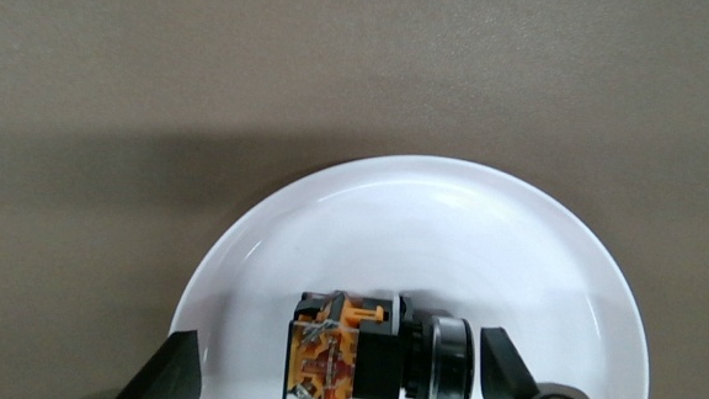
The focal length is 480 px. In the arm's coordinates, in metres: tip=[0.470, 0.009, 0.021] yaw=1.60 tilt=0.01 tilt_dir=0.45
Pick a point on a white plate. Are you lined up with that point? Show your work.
White plate: pixel (457, 235)
Where the gripper would land: (339, 338)
Offset right in the image ≈ 0.045 m
Offset up in the image ≈ 0.029 m
Image right, in the arm's axes = (cos(yaw), sin(yaw)) = (cos(1.60), sin(1.60)) = (-0.029, 1.000)
Image up, in the arm's axes = (-sin(yaw), cos(yaw)) = (-1.000, -0.029)
Move = offset right * image right + offset up * image up = 0.045 * (-0.029, 1.000) + 0.029 * (-1.000, -0.029) = (-0.030, 0.044) m
Target = tip + move = (0.470, 0.009) + (-0.030, 0.044) = (0.440, 0.053) m
Distance to move = sqrt((-0.030)^2 + 0.044^2) = 0.053 m
Lined up (within 0.02 m)? 0.053 >= 0.02, so no
